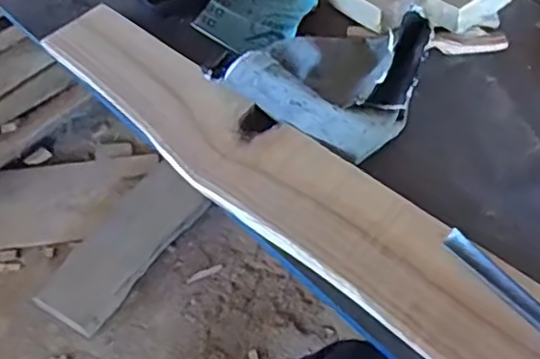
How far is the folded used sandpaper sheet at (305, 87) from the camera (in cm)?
44.2
